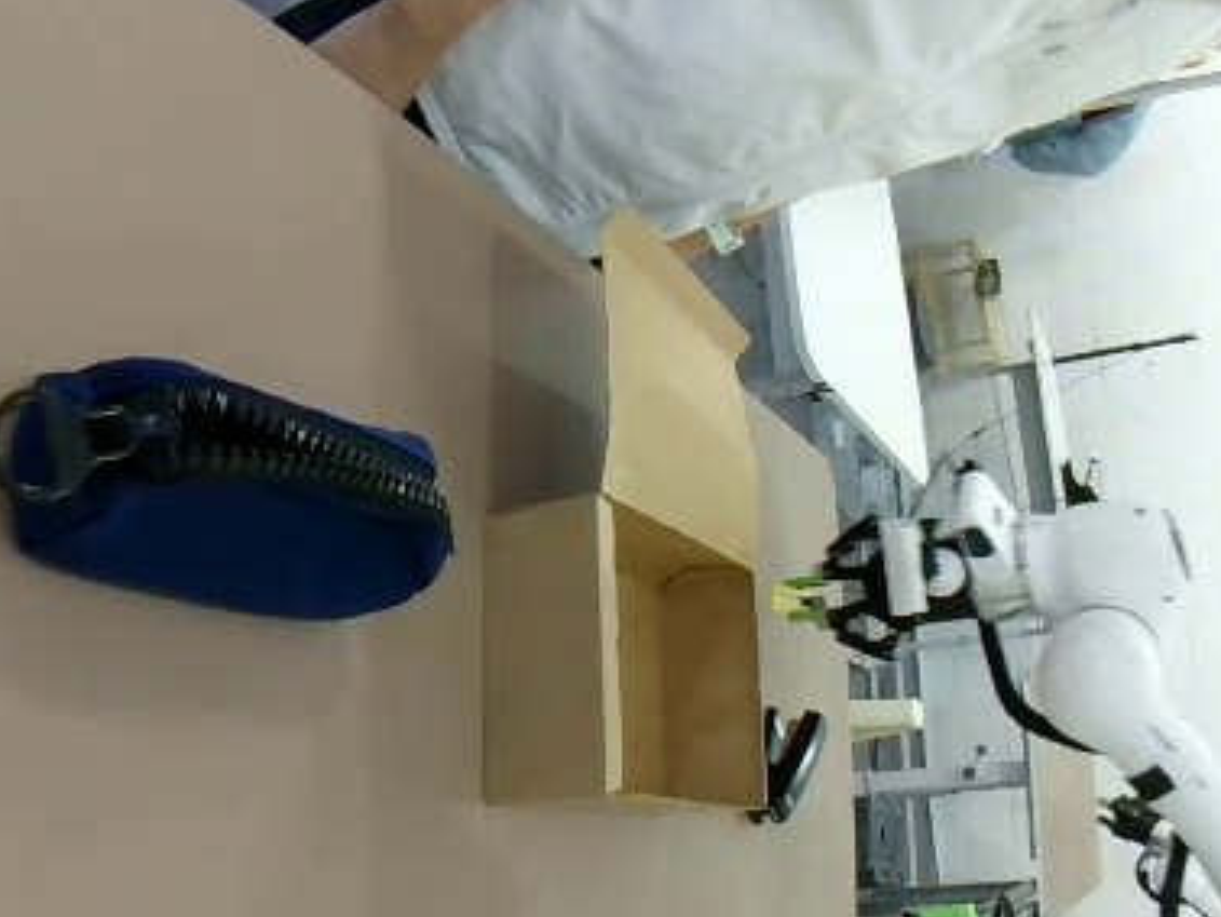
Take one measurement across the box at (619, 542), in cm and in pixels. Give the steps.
True size ≈ 40.8 cm
Edges: (612, 222), (625, 798)
Size in pixels = √((625 − 612)² + (798 − 222)²) = 576 px
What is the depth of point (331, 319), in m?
0.63
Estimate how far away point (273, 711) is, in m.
0.56
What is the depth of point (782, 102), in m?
0.76
